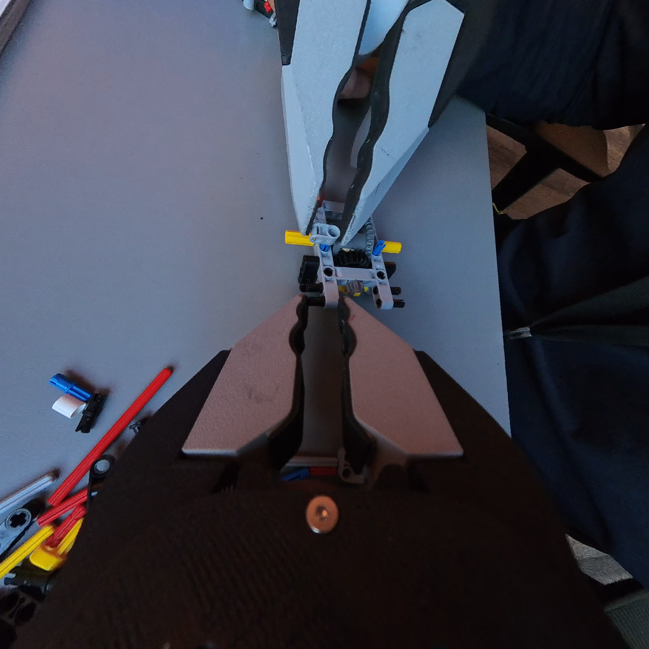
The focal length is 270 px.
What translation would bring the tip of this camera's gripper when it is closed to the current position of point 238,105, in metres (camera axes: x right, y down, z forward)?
(-0.056, -0.128, 0.025)

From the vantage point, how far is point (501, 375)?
20.4 cm

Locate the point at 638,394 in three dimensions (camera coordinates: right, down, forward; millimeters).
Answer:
(186, 42, 162)

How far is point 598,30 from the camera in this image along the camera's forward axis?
0.217 metres

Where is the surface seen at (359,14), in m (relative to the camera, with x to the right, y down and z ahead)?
(0.013, -0.119, 0.105)

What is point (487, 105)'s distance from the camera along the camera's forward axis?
0.858 feet

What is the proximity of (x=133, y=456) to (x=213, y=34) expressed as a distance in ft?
0.837

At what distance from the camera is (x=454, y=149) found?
0.241 m

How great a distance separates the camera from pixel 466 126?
0.829 ft

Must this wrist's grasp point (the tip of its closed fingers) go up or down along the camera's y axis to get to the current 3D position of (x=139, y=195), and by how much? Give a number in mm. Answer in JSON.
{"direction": "up", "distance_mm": 54}

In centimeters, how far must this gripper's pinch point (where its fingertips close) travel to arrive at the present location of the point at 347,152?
12.1

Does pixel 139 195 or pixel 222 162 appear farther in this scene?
pixel 222 162

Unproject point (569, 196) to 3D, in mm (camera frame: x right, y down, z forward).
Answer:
(1367, -712, 1520)

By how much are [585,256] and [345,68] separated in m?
0.224

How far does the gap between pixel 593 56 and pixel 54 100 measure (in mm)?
390

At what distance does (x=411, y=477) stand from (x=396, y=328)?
0.127 m

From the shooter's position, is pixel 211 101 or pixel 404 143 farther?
pixel 211 101

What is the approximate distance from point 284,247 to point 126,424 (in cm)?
12.0

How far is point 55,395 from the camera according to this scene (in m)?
0.117

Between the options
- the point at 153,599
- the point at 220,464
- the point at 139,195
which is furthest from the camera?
the point at 139,195

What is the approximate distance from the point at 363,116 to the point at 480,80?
12.0 centimetres

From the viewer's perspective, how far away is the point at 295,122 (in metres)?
0.115

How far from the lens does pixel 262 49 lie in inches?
7.61

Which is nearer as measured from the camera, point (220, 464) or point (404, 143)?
point (220, 464)

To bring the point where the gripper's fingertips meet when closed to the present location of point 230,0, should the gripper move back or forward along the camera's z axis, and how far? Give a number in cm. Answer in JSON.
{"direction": "forward", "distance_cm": 4.1}

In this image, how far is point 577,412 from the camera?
0.585ft

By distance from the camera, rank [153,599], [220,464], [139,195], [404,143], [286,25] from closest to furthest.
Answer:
[153,599] < [220,464] < [286,25] < [404,143] < [139,195]
